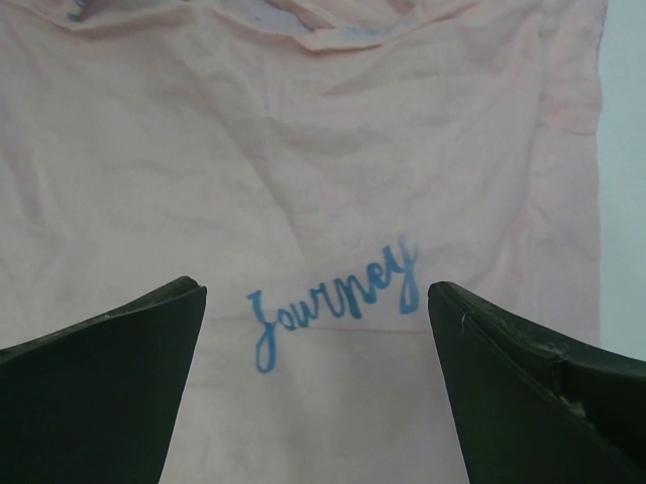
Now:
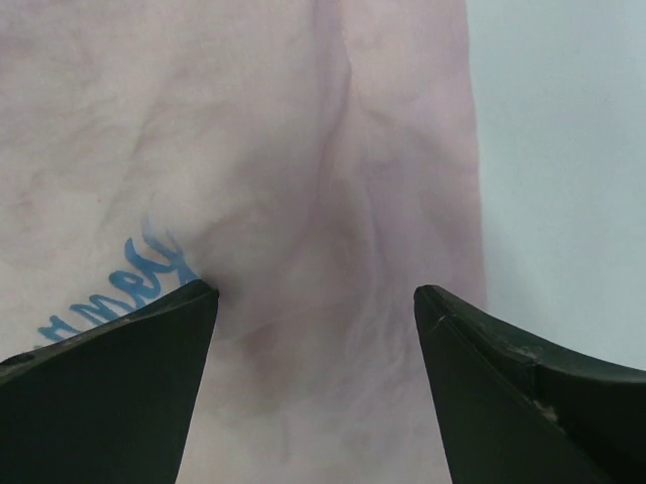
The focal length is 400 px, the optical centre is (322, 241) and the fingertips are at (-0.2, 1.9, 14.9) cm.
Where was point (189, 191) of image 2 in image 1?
[433, 225]
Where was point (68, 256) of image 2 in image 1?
[346, 249]
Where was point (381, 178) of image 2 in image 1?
[539, 248]
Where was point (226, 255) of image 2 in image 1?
[441, 269]
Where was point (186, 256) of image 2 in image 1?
[415, 264]
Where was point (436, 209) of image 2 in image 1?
[571, 277]
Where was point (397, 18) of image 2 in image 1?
[560, 165]
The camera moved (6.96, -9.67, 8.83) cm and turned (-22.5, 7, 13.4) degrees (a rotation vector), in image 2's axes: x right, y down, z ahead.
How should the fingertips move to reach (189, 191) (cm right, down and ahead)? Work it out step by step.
Same point in image 1: (433, 225)
Lens distortion: small
With the camera's turn undone = (433, 225) rotated by (22.5, -7, -13.4) degrees = (364, 37)
Shift in x = 364 − 189 = 175 px
Pixels from centre = 364 − 322 = 42 px
Depth = (focal length × move right − pixels from centre × move ahead) / shift = (400 × 6.96 − 42 × 8.83) / 175 = (2784 − 370.86) / 175 = 2413.14 / 175 = 13.8 cm
Right of the camera = (x − centre x) × depth / focal length = (189 − 322) × 13.8 / 400 = -4.6 cm
Down from the camera = (y − centre y) × depth / focal length = (191 − 241) × 13.8 / 400 = -1.7 cm
Offset = (right, down, depth) − fingertips = (-4.6, -1.7, 13.8) − (-0.2, 1.9, 14.9) = (-4.4, -3.6, -1.1) cm
Is that point where the fingertips would close? no
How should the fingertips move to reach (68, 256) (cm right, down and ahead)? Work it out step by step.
Same point in image 1: (346, 249)
Lens distortion: small
With the camera's turn undone = (346, 249) rotated by (22.5, -7, -13.4) degrees = (279, 86)
Shift in x = 279 − 68 = 211 px
Pixels from centre = 279 − 322 = -43 px
Depth = (focal length × move right − pixels from centre × move ahead) / shift = (400 × 6.96 − (-43) × 8.83) / 211 = (2784 − (-379.69)) / 211 = 3163.69 / 211 = 15.0 cm
Right of the camera ≈ -9.7 cm
Down from the camera ≈ 0.6 cm
Offset = (right, down, depth) − fingertips = (-9.7, 0.6, 15.0) − (-0.2, 1.9, 14.9) = (-9.5, -1.3, 0.1) cm
Is that point where the fingertips would close? no
